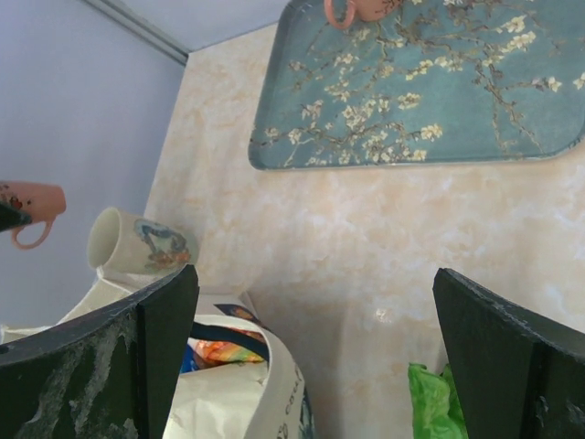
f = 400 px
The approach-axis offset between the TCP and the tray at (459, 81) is 321mm.
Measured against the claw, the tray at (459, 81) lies right.
